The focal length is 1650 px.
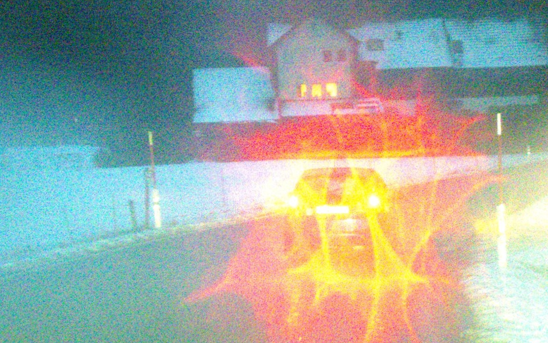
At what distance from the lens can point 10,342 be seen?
15.0 m

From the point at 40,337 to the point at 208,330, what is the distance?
2079mm

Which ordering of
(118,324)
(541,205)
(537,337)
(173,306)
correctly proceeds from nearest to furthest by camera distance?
1. (537,337)
2. (118,324)
3. (173,306)
4. (541,205)

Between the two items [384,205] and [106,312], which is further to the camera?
[384,205]

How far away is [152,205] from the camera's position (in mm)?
36615

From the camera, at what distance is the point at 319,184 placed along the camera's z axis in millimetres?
25634

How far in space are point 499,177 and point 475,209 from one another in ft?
1.91

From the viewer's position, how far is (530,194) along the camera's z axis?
78.9 feet

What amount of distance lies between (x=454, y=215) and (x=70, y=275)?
18.6ft

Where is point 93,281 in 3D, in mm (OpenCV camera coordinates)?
(-2390, 1445, 21780)

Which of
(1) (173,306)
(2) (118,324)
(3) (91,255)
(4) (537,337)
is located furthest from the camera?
(3) (91,255)

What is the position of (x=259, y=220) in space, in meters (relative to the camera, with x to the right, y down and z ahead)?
(-0.23, 0.75, 25.61)

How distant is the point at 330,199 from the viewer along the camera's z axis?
25.5 m

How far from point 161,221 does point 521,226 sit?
14066mm

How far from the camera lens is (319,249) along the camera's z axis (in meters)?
25.5

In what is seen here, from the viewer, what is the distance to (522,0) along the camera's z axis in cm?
2398

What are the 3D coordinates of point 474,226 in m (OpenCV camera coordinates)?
(2.92, 0.80, 24.09)

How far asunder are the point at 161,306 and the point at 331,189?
25.1ft

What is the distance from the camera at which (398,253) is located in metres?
25.4

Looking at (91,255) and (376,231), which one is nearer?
(376,231)

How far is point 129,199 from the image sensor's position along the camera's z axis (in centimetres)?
3657

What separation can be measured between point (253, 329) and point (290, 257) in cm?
934

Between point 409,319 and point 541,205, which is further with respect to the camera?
point 541,205
